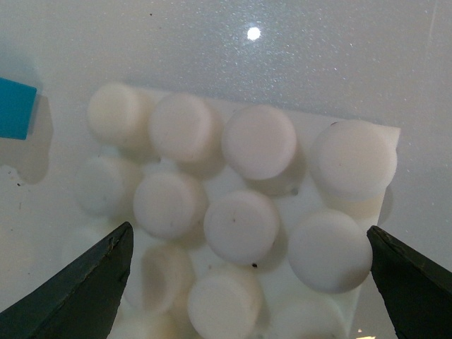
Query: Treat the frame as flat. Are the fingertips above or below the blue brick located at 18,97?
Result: below
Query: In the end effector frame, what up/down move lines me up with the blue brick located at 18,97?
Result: up 2.9 centimeters
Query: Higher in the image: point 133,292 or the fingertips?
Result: the fingertips
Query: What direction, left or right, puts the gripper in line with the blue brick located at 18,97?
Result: left
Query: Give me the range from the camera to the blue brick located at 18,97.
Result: 15.4 centimeters
